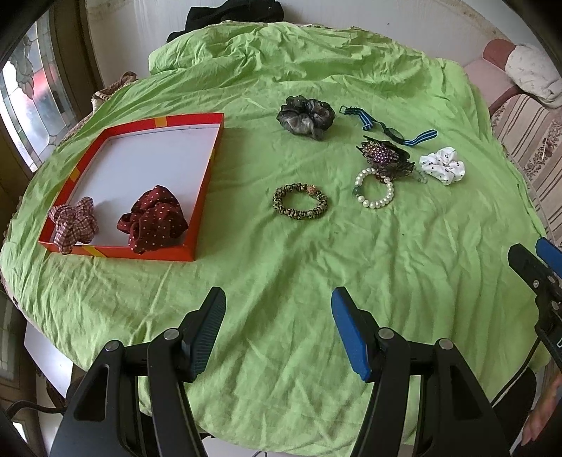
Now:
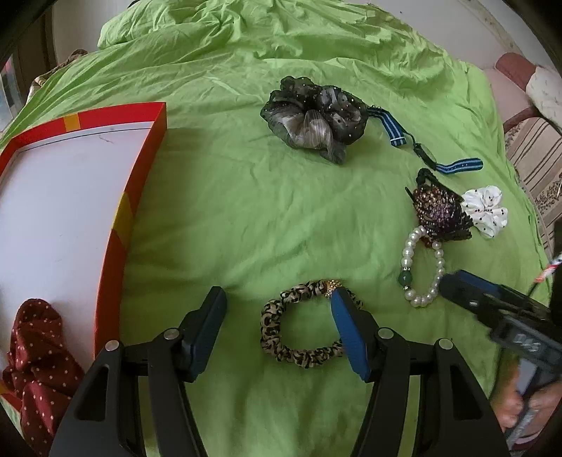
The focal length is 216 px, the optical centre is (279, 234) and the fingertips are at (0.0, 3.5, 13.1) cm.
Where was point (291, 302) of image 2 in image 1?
[288, 189]
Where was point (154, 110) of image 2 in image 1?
[218, 118]
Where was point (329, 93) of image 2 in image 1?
[311, 103]
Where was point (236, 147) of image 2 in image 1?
[264, 136]
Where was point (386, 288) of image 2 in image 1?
[344, 194]
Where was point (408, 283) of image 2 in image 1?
[359, 193]
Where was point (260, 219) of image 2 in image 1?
[275, 163]
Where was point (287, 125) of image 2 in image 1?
[289, 122]
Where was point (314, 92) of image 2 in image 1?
[305, 103]
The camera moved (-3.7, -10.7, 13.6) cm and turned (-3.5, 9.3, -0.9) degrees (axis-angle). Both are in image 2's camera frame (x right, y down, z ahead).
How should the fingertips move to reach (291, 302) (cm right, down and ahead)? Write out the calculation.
Match in image 1: (288, 189)
Lens distortion: small
Corrected for the turn = (288, 189) rotated by (3.5, -9.3, 0.9) degrees = (254, 175)
Disparity in y = 175 − 302 = -127 px
Pixels from centre = 175 − 234 = -59 px
Depth = (focal length × move down − pixels from centre × move ahead) / disparity = (216 × (-10.7) − (-59) × 13.6) / (-127) = (-2311.2 − (-802.4)) / (-127) = -1508.8 / (-127) = 11.9 cm
Right of the camera = (x − centre x) × depth / focal length = (291 − 279) × 11.9 / 216 = 0.7 cm
Down from the camera = (y − centre y) × depth / focal length = (302 − 234) × 11.9 / 216 = 3.7 cm
Offset = (right, down, depth) − fingertips = (0.7, 3.7, 11.9) − (0.0, 3.5, 13.1) = (0.7, 0.2, -1.2) cm
Between the fingers? yes
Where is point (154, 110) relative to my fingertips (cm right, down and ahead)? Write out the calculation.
Match in image 1: (218, 118)
Lens distortion: too large to triangulate
Depth ≈ 15.0 cm
Right of the camera ≈ -11.5 cm
Down from the camera ≈ -11.4 cm
Offset = (right, down, depth) − fingertips = (-11.5, -11.4, 15.0) − (0.0, 3.5, 13.1) = (-11.5, -14.9, 1.9) cm
Between the fingers? no
